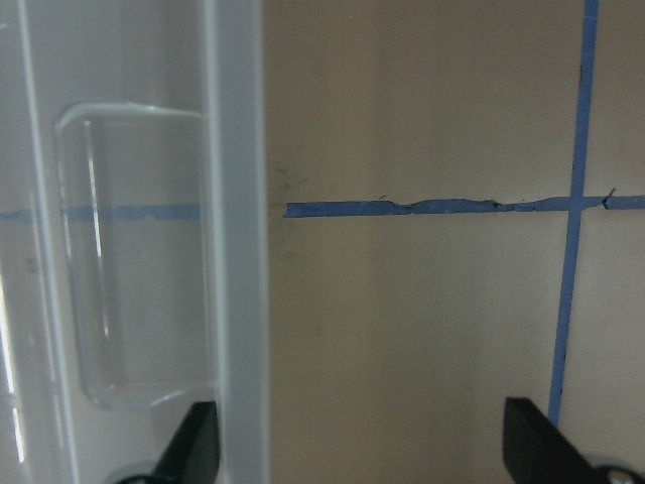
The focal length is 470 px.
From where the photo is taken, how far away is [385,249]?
33.1 centimetres

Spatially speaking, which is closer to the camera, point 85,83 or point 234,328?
point 85,83

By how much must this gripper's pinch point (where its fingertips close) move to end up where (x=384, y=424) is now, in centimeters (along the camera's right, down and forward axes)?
(3.2, 8.3, 19.9)

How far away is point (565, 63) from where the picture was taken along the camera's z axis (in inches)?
12.56

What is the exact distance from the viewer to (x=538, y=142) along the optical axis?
328mm

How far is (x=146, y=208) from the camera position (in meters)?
0.306

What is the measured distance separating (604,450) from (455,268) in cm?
21.4

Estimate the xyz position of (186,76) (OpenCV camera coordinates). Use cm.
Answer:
(-8.9, -10.3, 29.3)

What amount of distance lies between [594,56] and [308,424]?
1.092ft

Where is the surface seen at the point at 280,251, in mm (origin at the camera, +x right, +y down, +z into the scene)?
(-33, 9, 323)

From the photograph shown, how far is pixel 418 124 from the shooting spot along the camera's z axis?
0.316m

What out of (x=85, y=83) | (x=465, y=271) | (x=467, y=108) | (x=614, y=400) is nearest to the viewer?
(x=85, y=83)

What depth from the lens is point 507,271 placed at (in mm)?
345

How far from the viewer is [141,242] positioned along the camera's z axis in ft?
1.018

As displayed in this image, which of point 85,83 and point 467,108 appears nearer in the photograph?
point 85,83

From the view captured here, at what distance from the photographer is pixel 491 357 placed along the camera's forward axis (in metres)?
0.358

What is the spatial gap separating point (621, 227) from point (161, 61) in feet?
1.131

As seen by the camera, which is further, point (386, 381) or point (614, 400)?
point (614, 400)

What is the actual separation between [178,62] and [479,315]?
0.273 m

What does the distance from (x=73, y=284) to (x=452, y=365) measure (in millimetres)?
276

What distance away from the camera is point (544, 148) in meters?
0.330

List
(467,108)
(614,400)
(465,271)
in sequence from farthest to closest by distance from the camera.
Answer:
(614,400)
(465,271)
(467,108)

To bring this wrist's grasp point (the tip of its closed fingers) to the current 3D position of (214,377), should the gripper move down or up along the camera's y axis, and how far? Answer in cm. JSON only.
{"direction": "down", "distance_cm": 4.0}

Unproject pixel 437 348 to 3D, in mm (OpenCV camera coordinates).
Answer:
(82, 82, 351)

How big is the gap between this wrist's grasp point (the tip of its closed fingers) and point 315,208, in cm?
18.0

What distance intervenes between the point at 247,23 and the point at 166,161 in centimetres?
10.1

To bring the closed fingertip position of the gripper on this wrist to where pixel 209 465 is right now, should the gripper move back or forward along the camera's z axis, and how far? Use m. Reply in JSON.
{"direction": "back", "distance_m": 0.026}
